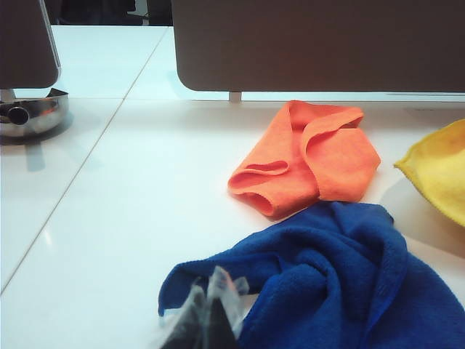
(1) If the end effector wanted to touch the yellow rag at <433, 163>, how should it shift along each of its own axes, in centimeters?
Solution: 20.9 cm to the right, then 7.7 cm down, then 24.5 cm forward
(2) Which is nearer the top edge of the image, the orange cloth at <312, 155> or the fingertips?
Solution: the orange cloth at <312, 155>
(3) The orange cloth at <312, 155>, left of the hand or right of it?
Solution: right
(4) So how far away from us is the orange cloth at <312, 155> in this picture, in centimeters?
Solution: 39.5 cm
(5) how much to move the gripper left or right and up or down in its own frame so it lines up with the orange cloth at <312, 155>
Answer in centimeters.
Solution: 9.5 cm to the right, then 9.2 cm down
